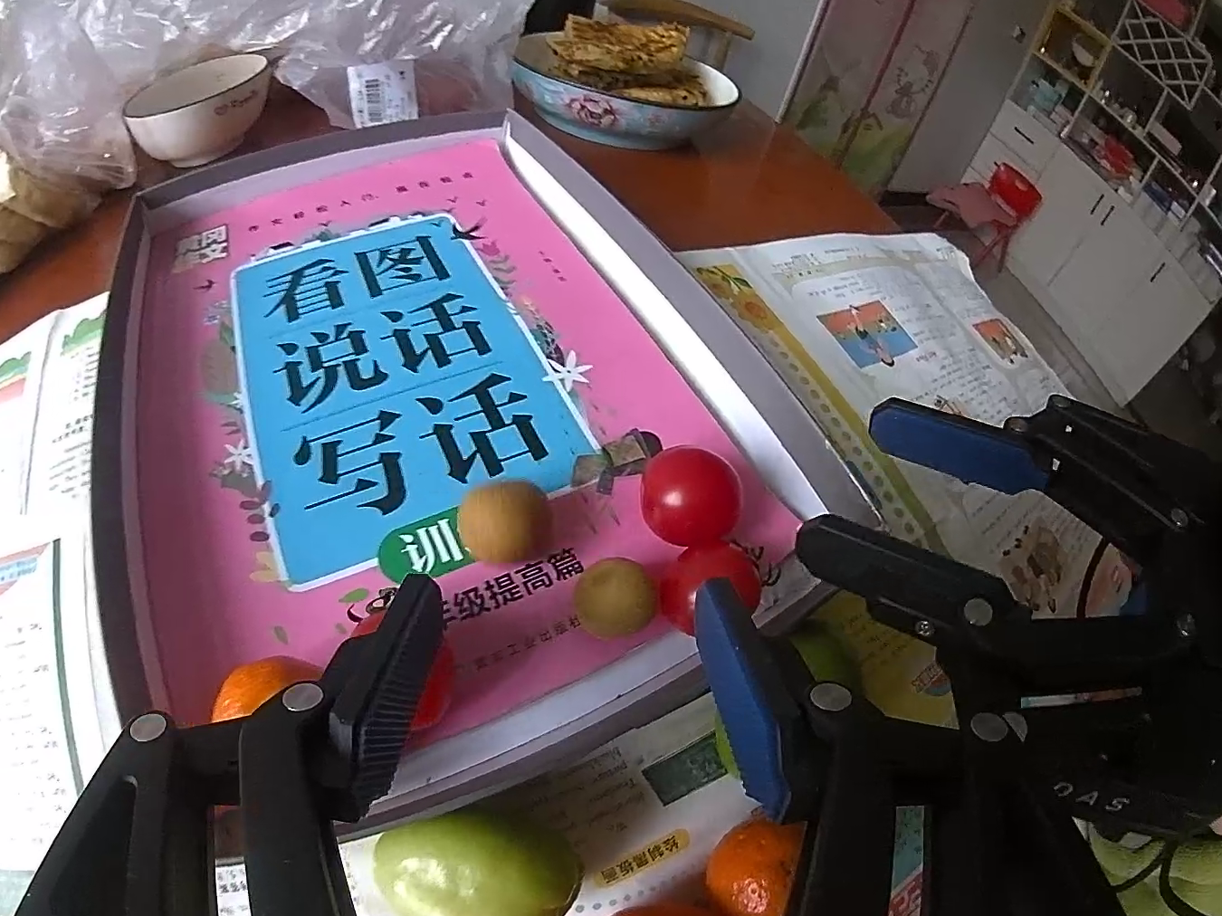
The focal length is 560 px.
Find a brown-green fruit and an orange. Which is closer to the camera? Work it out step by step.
Brown-green fruit: at (617, 598), depth ≈ 14.6 cm
Orange: at (753, 863), depth ≈ 10.8 cm
Comparison: 10.8 < 14.6
Closer: orange
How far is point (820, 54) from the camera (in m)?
1.28
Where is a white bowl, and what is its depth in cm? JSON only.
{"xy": [195, 112], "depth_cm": 24.9}
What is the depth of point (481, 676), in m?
0.15
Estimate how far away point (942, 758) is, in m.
0.06
